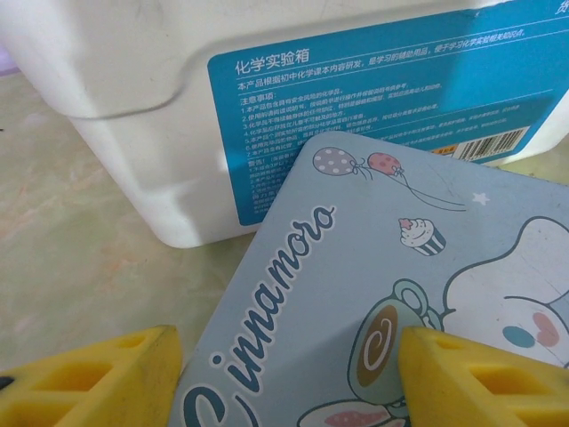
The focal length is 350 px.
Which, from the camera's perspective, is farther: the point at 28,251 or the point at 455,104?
the point at 28,251

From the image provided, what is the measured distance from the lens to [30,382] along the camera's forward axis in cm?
6.3

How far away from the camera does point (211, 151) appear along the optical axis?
0.141 meters

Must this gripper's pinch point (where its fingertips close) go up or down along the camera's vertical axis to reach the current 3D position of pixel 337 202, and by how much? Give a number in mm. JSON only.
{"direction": "up", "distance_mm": 34}

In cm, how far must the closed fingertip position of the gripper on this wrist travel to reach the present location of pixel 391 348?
3.0

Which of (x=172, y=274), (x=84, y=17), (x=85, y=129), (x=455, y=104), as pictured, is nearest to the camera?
(x=84, y=17)

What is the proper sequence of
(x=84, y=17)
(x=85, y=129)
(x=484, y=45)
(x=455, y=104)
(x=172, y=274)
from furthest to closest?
(x=172, y=274)
(x=455, y=104)
(x=484, y=45)
(x=85, y=129)
(x=84, y=17)

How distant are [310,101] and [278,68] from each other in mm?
21

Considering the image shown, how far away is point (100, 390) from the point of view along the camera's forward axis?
0.060 meters

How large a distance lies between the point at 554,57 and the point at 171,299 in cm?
22.0

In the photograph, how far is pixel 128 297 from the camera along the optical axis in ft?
0.614

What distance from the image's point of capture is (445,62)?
0.462 ft

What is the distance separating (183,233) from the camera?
18.4 centimetres

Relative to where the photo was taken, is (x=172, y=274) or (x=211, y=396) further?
(x=172, y=274)

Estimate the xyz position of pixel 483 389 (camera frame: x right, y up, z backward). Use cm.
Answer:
(3.5, -3.1, -6.1)

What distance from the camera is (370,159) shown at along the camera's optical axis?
14.0 cm

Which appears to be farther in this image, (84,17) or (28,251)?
(28,251)

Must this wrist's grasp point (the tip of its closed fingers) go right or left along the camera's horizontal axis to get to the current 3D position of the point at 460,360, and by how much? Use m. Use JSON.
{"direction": "right", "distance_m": 0.035}

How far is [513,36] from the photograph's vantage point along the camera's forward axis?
0.463 ft

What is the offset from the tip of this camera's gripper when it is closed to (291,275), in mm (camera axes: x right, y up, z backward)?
(1, 10, -15)

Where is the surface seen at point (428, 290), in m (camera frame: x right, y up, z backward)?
(0.044, -0.024, -0.106)

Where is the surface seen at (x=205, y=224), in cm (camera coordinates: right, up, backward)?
(-4.1, -0.6, -18.2)

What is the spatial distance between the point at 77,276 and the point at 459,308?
19.2 centimetres

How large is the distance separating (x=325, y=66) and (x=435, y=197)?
6.2 cm

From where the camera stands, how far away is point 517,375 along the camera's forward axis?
0.069 metres

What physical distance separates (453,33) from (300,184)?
8.1cm

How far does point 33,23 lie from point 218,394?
0.342 ft
